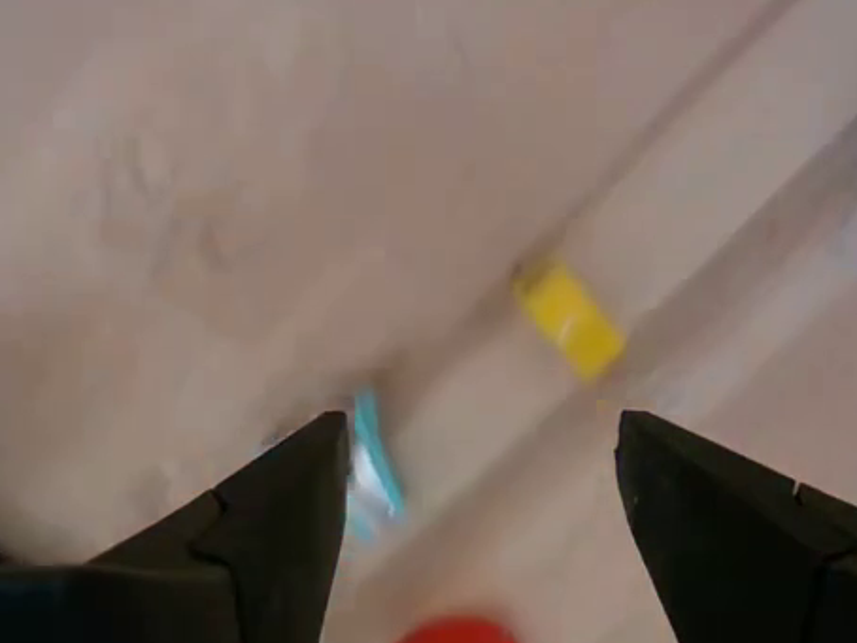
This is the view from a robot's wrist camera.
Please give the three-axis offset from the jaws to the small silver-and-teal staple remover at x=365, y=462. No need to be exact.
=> 3 centimetres to the left, 6 centimetres down, 9 centimetres forward
